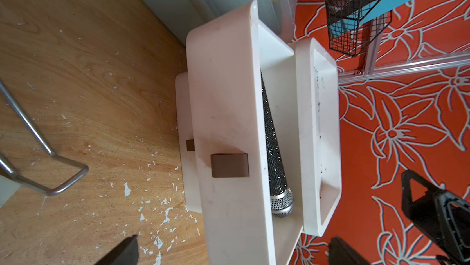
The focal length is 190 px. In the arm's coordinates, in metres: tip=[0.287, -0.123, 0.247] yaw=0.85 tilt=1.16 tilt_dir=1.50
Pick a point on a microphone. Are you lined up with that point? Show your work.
Microphone: at (281, 192)
Where the gripper would land, going straight down: (47, 202)
Offset right in the image ≈ 0.198 m
Offset up in the image ≈ -0.003 m
Image right, in the arm's axes = (cos(yaw), sin(yaw)) = (cos(0.85), sin(0.85)) = (0.660, 0.751)
Image up, in the arm's axes = (-sin(yaw), cos(yaw)) = (-0.751, 0.660)
Move = offset right · image right + offset up · image up = 0.198 · (0.660, 0.751) + (-0.003) · (-0.751, 0.660) = (0.133, 0.147) m
New position = tip + move = (0.287, -0.123) + (0.133, 0.147) = (0.420, 0.024) m
Distance to move = √(0.133² + 0.147²) = 0.198 m
Lined up (within 0.02 m)? 0.198 ≥ 0.02, so no
